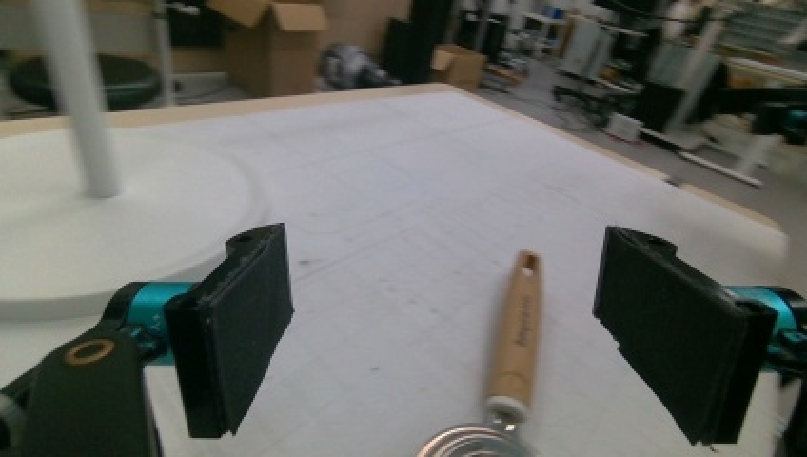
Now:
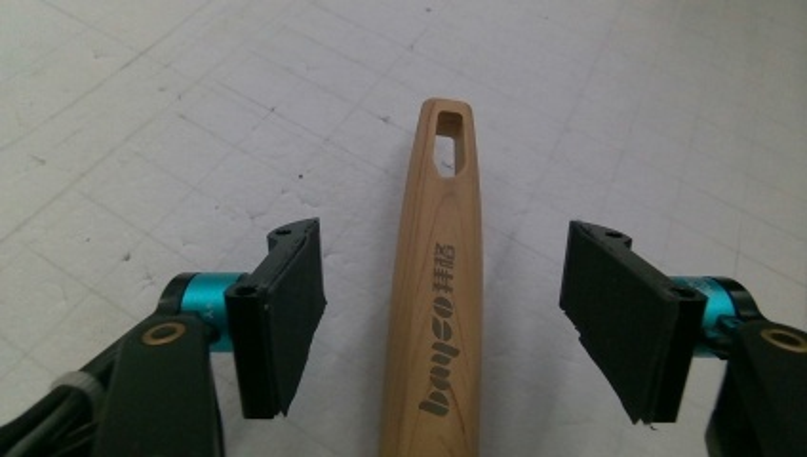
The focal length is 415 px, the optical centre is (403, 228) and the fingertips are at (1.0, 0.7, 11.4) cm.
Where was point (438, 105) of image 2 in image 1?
[526, 252]
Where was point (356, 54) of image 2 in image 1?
[483, 233]
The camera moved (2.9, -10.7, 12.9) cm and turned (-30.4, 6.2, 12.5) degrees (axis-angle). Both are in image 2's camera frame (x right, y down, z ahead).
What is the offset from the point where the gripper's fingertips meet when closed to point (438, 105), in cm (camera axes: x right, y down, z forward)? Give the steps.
Same point in image 1: (526, 252)
Lens distortion: small
Corrected for the turn = (526, 252) rotated by (30.4, -6.2, -12.5) degrees = (467, -7)
Parallax in y = -7 - 105 = -112 px
Pixels from centre = -7 - 228 = -235 px
Depth = (focal length · move down - pixels from centre · move ahead) / parallax = (415 · (-10.7) - (-235) · 12.9) / (-112) = (-4440.5 - (-3031.5)) / (-112) = -1409 / (-112) = 12.6 cm
Right of the camera = (x - centre x) · depth / focal length = (438 - 403) · 12.6 / 415 = 1.1 cm
Down from the camera = (y - centre y) · depth / focal length = (105 - 228) · 12.6 / 415 = -3.7 cm
From the fingertips = (right, down, depth) - fingertips = (1.1, -3.7, 12.6) - (1.0, 0.7, 11.4) = (0.1, -4.4, 1.2) cm
Is that point where the fingertips would close? no
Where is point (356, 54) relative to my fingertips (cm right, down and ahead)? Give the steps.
Same point in image 1: (483, 233)
Lens distortion: small
Corrected for the turn = (483, 233) rotated by (30.4, -6.2, -12.5) degrees = (418, -21)
Parallax in y = -21 - 54 = -75 px
Pixels from centre = -21 - 228 = -249 px
Depth = (focal length · move down - pixels from centre · move ahead) / parallax = (415 · (-10.7) - (-249) · 12.9) / (-75) = (-4440.5 - (-3212.1)) / (-75) = -1228.4 / (-75) = 16.4 cm
Right of the camera = (x - centre x) · depth / focal length = (356 - 403) · 16.4 / 415 = -1.9 cm
Down from the camera = (y - centre y) · depth / focal length = (54 - 228) · 16.4 / 415 = -6.9 cm
From the fingertips = (right, down, depth) - fingertips = (-1.9, -6.9, 16.4) - (1.0, 0.7, 11.4) = (-2.9, -7.6, 5.0) cm
Is that point where the fingertips would close? no
